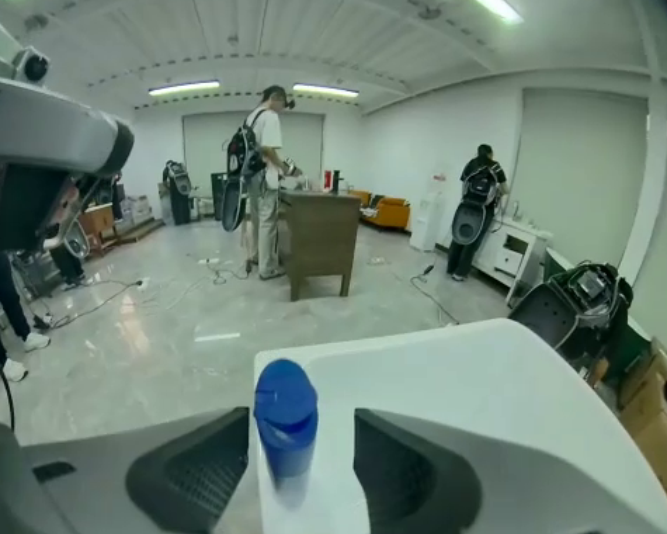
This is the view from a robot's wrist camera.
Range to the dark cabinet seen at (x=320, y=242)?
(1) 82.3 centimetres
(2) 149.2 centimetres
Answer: 2
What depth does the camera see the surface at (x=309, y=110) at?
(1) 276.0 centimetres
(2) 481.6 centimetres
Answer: 2
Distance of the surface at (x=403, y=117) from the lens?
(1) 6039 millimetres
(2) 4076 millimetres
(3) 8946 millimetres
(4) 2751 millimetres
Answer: 2
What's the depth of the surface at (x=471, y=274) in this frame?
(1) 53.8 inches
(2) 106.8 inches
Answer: 2
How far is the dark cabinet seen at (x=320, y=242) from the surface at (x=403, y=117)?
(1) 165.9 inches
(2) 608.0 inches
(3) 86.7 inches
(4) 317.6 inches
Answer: 1
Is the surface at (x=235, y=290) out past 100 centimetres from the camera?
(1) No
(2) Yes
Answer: 2
